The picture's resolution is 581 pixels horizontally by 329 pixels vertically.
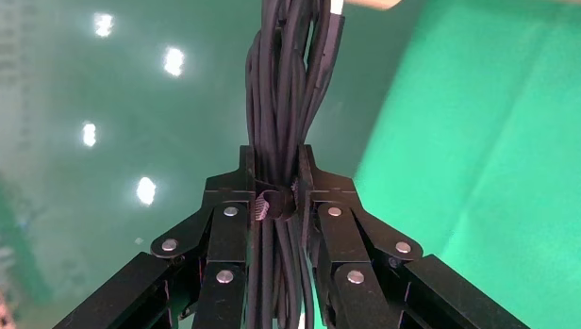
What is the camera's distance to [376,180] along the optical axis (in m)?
0.46

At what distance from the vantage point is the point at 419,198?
433 mm

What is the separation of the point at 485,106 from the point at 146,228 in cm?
60.1

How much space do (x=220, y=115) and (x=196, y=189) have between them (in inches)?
5.25

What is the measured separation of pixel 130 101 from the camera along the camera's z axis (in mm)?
720

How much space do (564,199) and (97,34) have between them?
770 millimetres

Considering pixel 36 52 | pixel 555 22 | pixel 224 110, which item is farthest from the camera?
pixel 36 52

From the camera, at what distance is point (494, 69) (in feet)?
1.23

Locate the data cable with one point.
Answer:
(288,62)

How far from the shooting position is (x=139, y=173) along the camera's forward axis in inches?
29.04

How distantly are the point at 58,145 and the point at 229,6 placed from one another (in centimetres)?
65.4

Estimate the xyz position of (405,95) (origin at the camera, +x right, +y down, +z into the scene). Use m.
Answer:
(0.114, -0.070, 0.424)

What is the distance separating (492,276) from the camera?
1.320 feet

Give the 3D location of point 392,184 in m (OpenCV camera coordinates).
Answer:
(0.107, 0.021, 0.448)

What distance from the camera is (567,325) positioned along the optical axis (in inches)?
14.70

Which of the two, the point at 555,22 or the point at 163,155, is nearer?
the point at 555,22

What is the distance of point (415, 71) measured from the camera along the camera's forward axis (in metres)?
0.41

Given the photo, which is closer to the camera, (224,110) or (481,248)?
(481,248)
